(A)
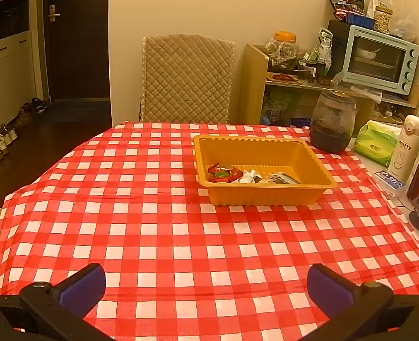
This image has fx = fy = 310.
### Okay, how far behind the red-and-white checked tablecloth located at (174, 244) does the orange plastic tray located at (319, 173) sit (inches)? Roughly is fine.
Estimated 5 inches.

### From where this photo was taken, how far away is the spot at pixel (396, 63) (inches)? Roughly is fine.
53 inches or so.

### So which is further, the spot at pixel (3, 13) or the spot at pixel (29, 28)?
Farther: the spot at pixel (29, 28)

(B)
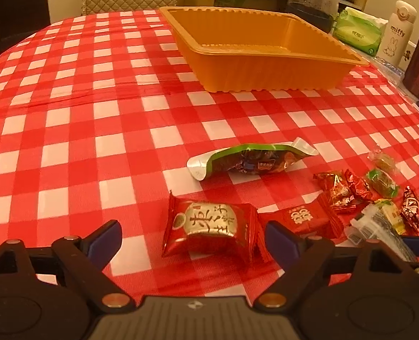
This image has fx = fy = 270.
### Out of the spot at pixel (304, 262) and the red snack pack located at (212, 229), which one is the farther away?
The red snack pack located at (212, 229), it's more distant.

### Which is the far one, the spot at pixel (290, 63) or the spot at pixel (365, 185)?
It would be the spot at pixel (290, 63).

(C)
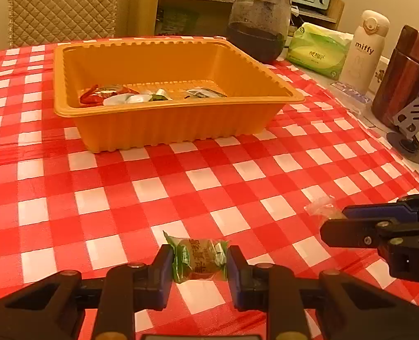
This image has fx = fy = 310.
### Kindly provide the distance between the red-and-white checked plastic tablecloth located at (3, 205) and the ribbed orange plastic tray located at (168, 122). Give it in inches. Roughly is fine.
About 7 inches.

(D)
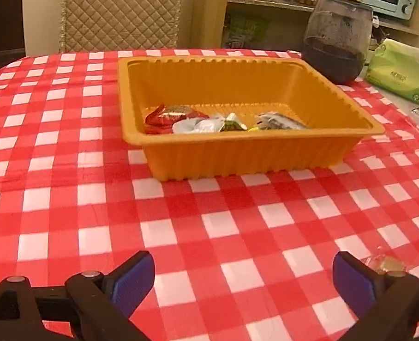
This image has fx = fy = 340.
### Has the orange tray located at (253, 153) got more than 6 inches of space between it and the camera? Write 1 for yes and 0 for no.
1

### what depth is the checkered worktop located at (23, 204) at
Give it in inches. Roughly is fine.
It's about 12 inches away.

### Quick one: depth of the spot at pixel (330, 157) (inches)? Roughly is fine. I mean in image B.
The depth is 11 inches.

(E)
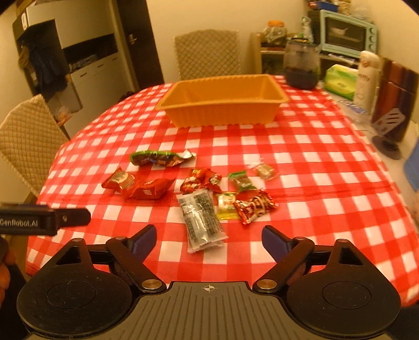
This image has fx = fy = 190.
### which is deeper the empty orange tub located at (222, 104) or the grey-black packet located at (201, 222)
The empty orange tub, by depth.

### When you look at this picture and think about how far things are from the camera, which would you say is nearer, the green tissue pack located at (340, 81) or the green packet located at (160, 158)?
The green packet, it seems.

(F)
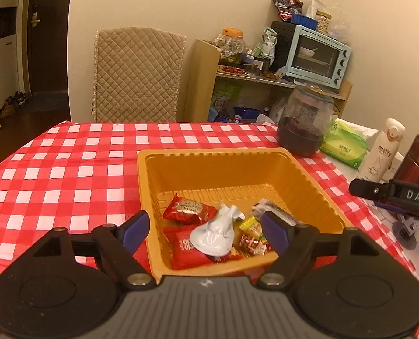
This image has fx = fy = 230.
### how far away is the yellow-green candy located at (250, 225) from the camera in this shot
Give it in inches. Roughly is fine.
I'd estimate 13 inches.

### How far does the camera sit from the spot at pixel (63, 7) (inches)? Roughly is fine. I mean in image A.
Approximately 106 inches.

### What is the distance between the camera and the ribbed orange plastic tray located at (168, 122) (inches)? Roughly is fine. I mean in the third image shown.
That's 12 inches.

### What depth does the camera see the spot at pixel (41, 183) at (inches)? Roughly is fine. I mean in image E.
It's 29 inches away.

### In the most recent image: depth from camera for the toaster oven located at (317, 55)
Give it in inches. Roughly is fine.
About 43 inches.

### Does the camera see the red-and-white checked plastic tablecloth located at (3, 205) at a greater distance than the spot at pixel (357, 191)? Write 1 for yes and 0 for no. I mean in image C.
0

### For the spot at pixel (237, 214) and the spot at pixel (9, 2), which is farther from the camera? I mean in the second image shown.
The farther one is the spot at pixel (9, 2).

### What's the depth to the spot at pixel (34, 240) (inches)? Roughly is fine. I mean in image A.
It's 19 inches away.

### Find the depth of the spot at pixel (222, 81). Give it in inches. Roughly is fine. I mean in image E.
It's about 20 inches away.

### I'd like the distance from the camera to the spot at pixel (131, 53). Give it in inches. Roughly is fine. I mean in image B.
The camera is 15 inches from the spot at pixel (131, 53).

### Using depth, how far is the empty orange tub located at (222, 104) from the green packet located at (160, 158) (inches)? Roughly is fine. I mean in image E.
About 6 inches.

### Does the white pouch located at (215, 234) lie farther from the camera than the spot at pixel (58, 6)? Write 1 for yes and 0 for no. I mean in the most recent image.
0

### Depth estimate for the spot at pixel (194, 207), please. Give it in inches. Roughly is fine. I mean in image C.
Roughly 11 inches from the viewpoint.

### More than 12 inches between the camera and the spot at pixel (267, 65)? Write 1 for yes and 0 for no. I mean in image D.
1

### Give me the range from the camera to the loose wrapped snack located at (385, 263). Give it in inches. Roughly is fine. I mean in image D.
Close to 11 inches.

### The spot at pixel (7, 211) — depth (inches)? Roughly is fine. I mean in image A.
Roughly 21 inches.

